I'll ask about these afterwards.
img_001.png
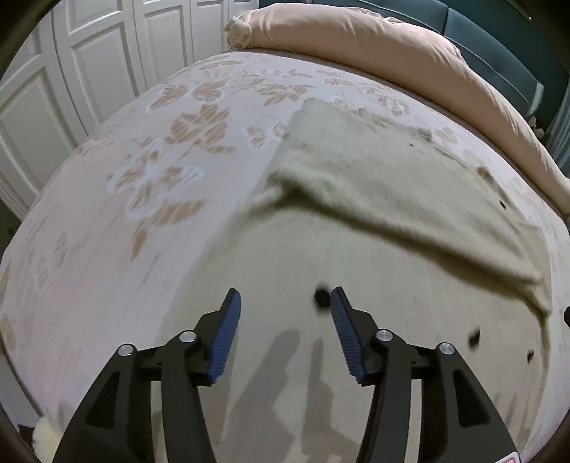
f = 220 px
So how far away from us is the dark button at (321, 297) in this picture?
about 6.1 in
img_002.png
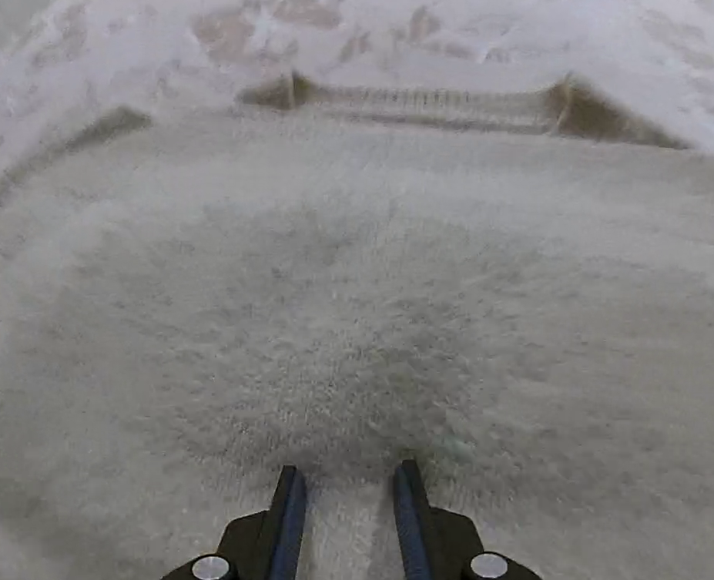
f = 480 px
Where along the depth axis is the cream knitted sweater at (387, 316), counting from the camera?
about 6.0 in
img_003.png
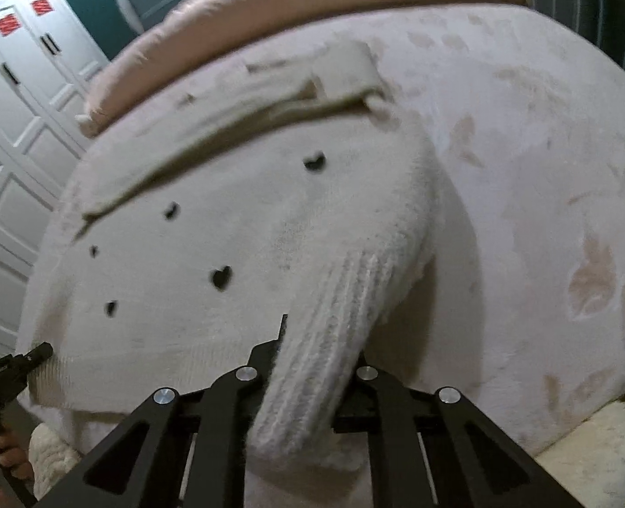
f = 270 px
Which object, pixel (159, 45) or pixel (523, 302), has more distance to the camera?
pixel (159, 45)
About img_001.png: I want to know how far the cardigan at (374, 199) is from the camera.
about 7.6 in
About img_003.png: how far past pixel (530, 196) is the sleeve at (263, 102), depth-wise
about 4.4 in
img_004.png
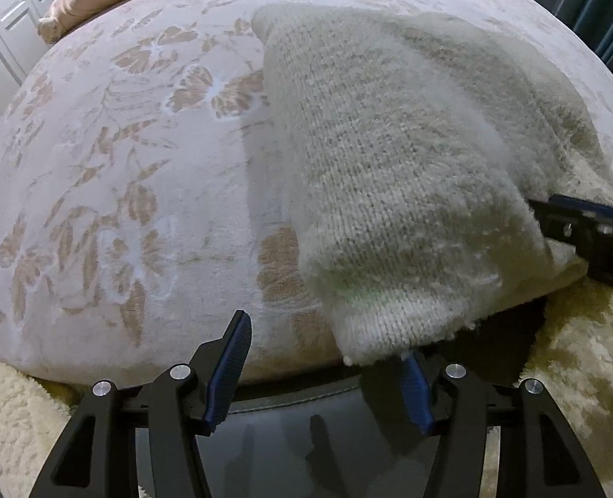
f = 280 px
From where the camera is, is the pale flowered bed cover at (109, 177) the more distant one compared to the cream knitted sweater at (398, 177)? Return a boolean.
true
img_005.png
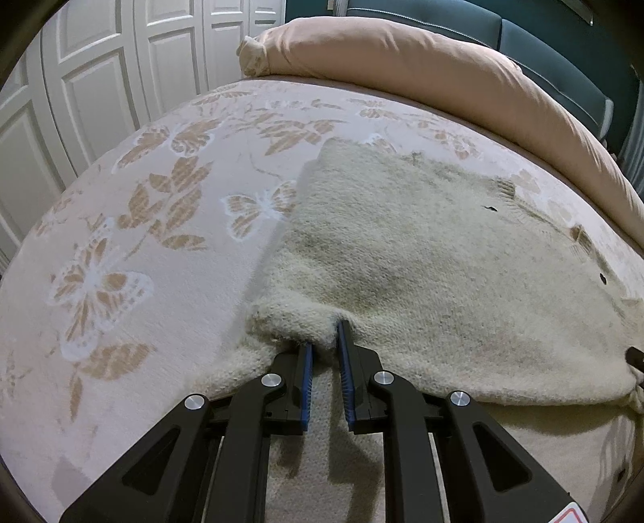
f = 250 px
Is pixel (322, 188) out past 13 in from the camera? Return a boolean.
false
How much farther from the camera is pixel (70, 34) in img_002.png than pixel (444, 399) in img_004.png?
13.8 in
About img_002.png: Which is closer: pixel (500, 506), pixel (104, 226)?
pixel (500, 506)
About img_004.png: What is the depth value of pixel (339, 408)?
about 6.1 in
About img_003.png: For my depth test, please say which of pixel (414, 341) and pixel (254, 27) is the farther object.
pixel (254, 27)
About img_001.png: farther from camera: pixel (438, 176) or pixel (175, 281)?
pixel (438, 176)
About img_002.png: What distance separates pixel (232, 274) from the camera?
about 6.7 in
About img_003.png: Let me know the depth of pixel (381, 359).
about 6.0 in
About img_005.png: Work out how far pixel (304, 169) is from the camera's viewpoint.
about 8.6 in
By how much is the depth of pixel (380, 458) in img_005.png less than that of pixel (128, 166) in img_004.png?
4.2 in
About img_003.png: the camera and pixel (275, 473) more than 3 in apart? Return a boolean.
true
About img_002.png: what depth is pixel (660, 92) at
about 9.1 in
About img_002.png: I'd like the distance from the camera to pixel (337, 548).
about 4.5 in
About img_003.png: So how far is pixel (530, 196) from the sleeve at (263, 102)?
about 11.4 in
